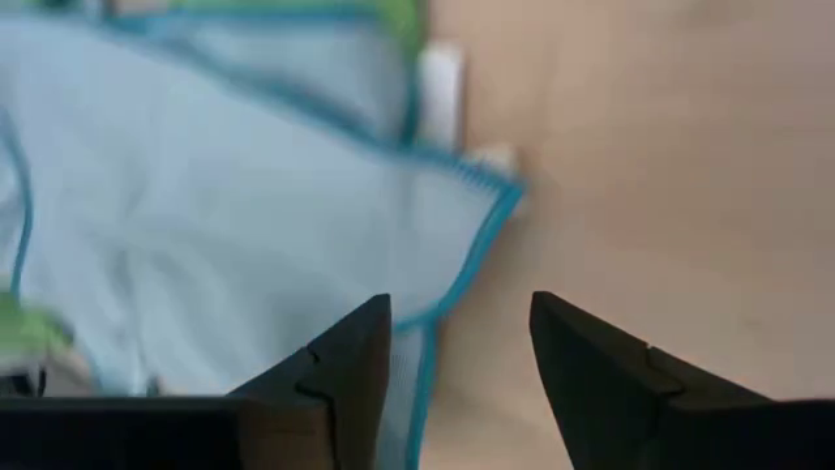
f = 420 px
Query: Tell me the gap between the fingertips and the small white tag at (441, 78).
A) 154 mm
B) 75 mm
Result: B)
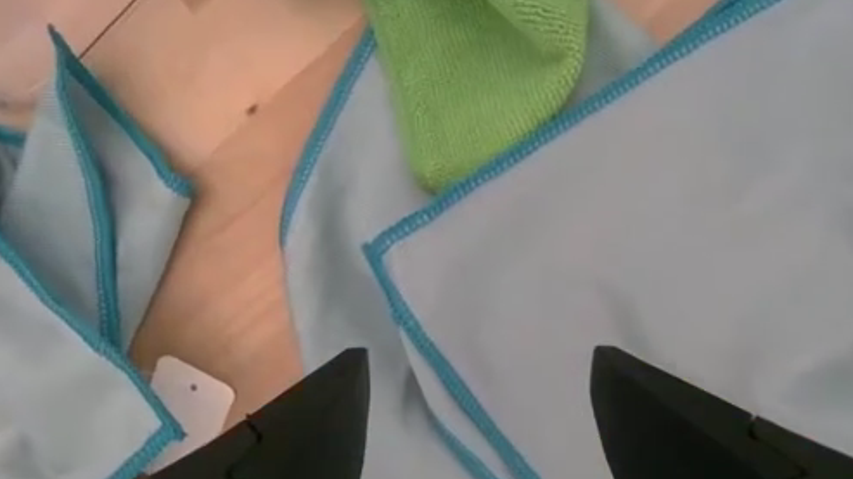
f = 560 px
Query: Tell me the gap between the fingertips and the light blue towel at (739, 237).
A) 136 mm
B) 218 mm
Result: A)
